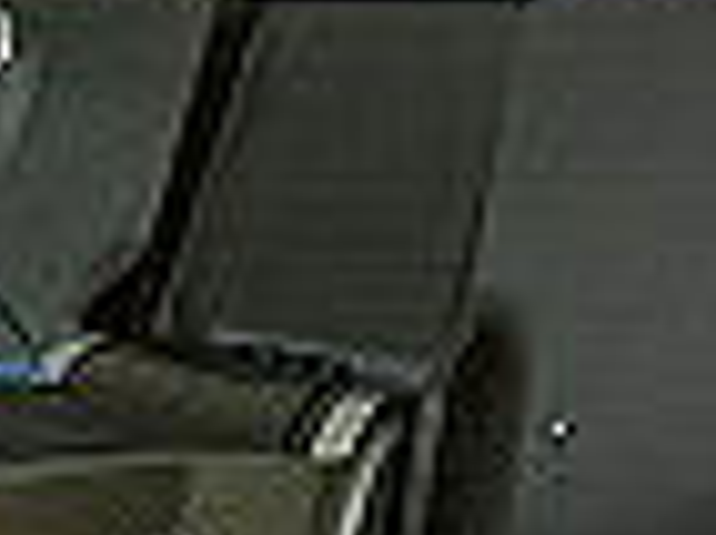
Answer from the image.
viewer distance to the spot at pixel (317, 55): 569 millimeters.
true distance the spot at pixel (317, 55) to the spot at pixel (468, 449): 271 millimeters.
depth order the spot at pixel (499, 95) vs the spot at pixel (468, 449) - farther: The spot at pixel (499, 95).
